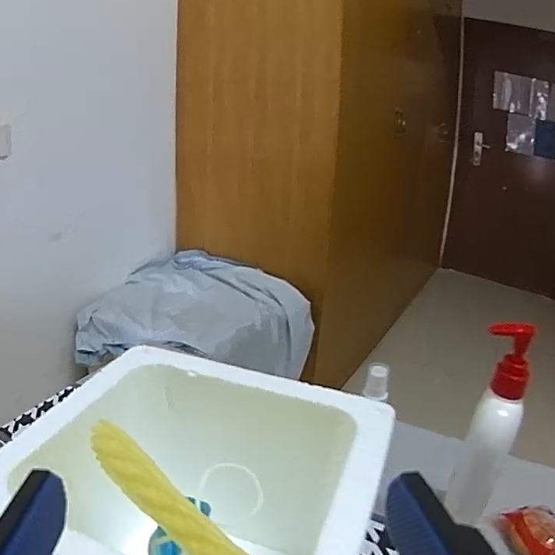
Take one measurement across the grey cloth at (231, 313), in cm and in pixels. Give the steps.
Actual size ≈ 67.5 cm
Endpoints: (89, 305), (310, 318)
Apparent size = sqrt((310 - 89)^2 + (318 - 305)^2) = 221 px
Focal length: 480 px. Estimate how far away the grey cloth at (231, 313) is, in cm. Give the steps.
Depth = focal length * actual size / apparent size = 480 * 67.5 / 221 = 146.6 cm
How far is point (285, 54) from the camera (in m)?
1.223
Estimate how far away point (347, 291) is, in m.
1.684
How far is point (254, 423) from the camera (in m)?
0.297
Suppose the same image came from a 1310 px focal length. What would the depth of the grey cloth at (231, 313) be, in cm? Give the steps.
Depth = focal length * actual size / apparent size = 1310 * 67.5 / 221 = 400.1 cm
